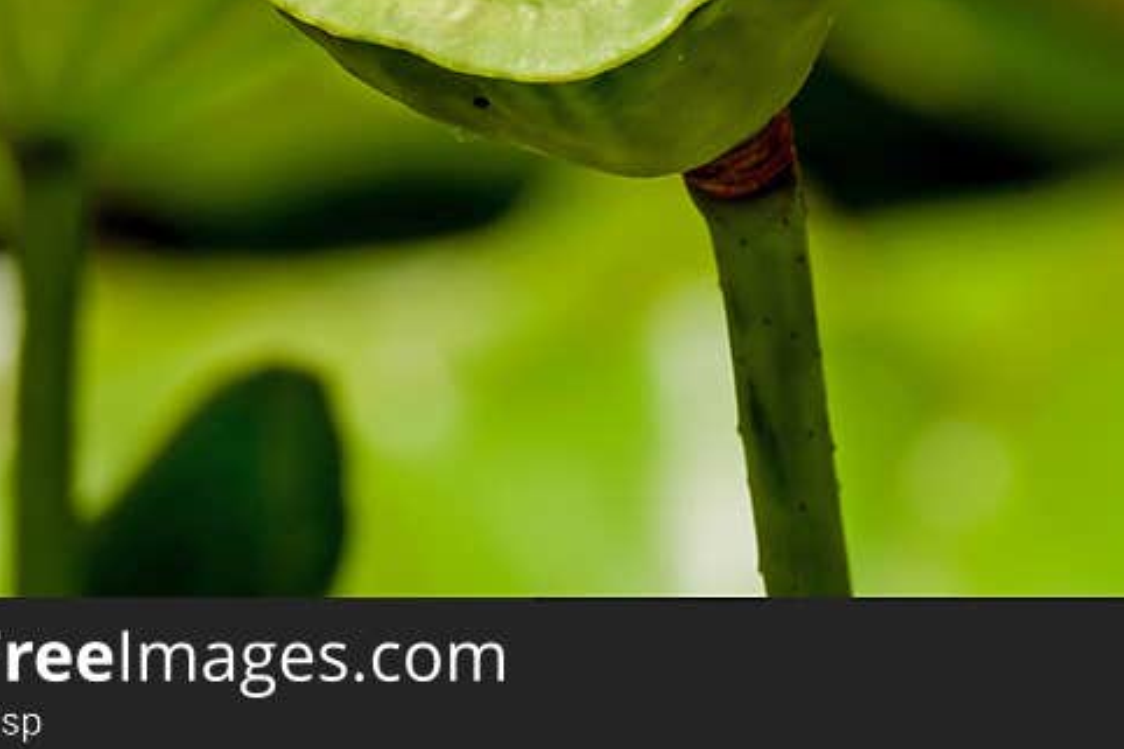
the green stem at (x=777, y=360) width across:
1.0 centimetres
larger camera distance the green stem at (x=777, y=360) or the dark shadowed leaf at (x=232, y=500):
the dark shadowed leaf
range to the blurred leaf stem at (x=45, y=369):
56.1 centimetres
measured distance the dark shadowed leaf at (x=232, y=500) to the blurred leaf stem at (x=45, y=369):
3.4 centimetres
